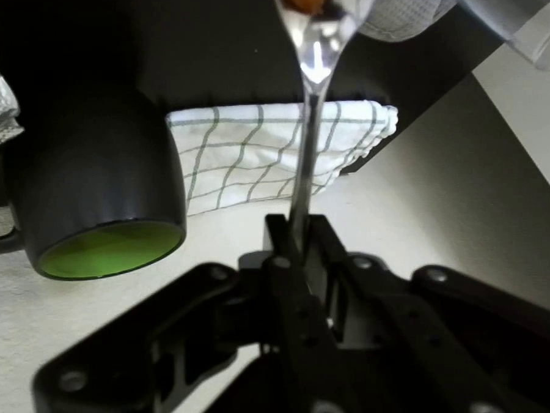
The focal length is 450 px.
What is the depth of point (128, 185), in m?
0.231
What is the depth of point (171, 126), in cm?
33.1
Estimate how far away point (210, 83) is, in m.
0.321
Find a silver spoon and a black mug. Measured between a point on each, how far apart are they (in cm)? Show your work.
Silver spoon: pixel (322, 32), depth ≈ 13.5 cm
Black mug: pixel (91, 161), depth ≈ 23.0 cm
Gap across the image ≈ 10.0 cm
Depth gap = 23.0 - 13.5 = 9.5 cm
Distance = √(gap across the image² + depth gap²) = √(10.0² + 9.5²) = 13.8 cm
